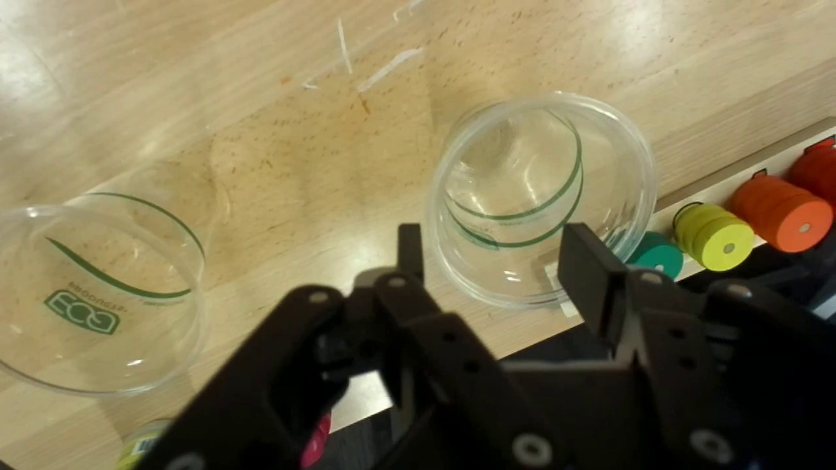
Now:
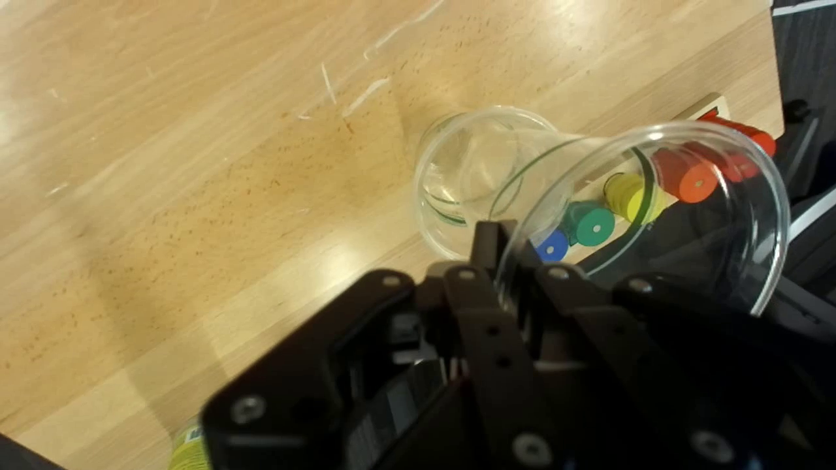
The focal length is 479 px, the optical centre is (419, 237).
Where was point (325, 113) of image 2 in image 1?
[337, 84]
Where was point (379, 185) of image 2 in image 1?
[395, 181]
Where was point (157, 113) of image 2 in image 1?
[126, 58]
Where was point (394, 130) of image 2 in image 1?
[420, 116]
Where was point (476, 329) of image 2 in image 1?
on the gripper
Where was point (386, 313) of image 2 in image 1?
on the gripper
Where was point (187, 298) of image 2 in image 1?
[151, 288]
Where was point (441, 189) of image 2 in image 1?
[470, 197]
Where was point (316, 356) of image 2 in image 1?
on the gripper
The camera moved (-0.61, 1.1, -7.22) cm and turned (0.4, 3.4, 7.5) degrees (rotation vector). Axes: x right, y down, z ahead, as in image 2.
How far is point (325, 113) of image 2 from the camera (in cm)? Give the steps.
Same point in image 1: (337, 84)
Lens distortion: small
Corrected for the turn = (337, 84) rotated by (-0.4, -3.4, -7.5) degrees = (288, 100)
Parallax in x = 288 − 325 = -37 px
Pixels from centre = 288 − 419 = -131 px
Depth = (focal length × move right − pixels from centre × move ahead) ÷ parallax = (479 × (-0.61) − (-131) × (-7.22)) ÷ (-37) = (-292.19 − 945.82) ÷ (-37) = -1238.01 ÷ (-37) = 33.5 cm
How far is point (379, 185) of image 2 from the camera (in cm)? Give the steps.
Same point in image 1: (395, 181)
Lens distortion: small
Corrected for the turn = (395, 181) rotated by (-0.4, -3.4, -7.5) degrees = (360, 190)
Parallax in x = 360 − 379 = -19 px
Pixels from centre = 360 − 419 = -59 px
Depth = (focal length × move right − pixels from centre × move ahead) ÷ parallax = (479 × (-0.61) − (-59) × (-7.22)) ÷ (-19) = (-292.19 − 425.98) ÷ (-19) = -718.17 ÷ (-19) = 37.8 cm
